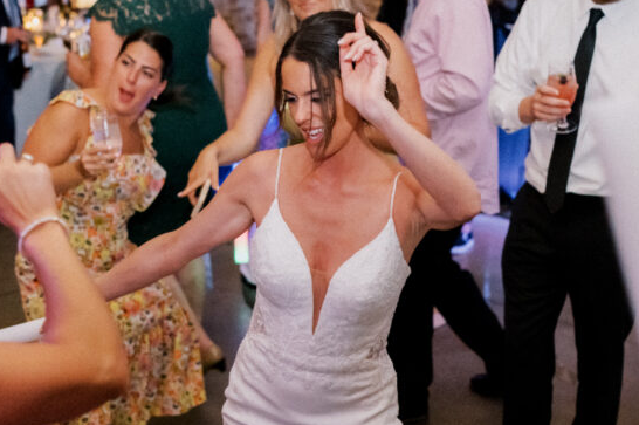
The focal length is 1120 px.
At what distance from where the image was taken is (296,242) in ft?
7.69

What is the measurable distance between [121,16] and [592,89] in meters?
1.71

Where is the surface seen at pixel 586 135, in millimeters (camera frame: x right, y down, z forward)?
(688, -199, 2910)

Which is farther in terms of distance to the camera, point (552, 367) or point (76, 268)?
point (552, 367)

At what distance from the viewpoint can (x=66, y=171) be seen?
9.77 ft

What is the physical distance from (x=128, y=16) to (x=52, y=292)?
9.47 ft

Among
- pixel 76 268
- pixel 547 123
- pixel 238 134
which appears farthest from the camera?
pixel 238 134

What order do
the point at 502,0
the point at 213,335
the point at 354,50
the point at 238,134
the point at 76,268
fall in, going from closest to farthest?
the point at 76,268, the point at 354,50, the point at 238,134, the point at 213,335, the point at 502,0

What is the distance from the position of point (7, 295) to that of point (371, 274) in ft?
9.98

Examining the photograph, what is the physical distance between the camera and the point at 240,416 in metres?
2.41

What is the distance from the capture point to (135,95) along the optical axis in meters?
3.23

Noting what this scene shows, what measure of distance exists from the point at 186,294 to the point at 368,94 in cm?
285

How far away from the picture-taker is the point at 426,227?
2479mm

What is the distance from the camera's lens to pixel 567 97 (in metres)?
2.66

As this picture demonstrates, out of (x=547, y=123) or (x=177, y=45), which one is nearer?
(x=547, y=123)

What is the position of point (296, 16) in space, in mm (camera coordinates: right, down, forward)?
(-73, -618, 3559)

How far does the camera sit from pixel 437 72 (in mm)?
3649

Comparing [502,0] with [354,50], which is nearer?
[354,50]

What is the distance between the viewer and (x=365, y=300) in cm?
230

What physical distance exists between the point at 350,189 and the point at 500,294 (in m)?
2.72

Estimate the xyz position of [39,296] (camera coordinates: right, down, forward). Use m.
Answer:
(-0.79, 0.24, 3.13)

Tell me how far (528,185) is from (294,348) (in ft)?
3.33

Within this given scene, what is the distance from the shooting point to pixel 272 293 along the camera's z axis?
236 centimetres
